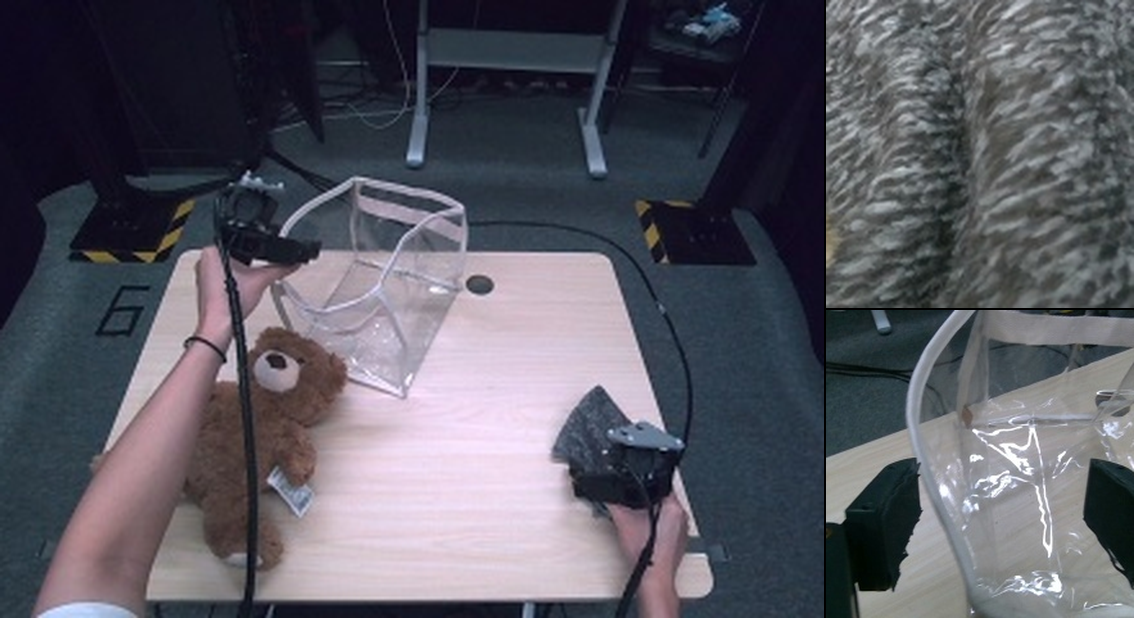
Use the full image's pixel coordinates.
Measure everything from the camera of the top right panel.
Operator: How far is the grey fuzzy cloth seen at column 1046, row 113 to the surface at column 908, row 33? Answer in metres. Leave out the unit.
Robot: 0.035
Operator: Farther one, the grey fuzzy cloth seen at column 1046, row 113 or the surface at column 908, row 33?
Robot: surface at column 908, row 33
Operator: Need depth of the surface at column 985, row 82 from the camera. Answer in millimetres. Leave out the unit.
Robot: 63
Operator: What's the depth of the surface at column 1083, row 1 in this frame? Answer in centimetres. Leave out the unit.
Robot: 6.7
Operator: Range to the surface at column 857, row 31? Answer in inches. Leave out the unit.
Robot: 3.4
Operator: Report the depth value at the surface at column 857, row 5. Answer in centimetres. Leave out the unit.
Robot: 8.6
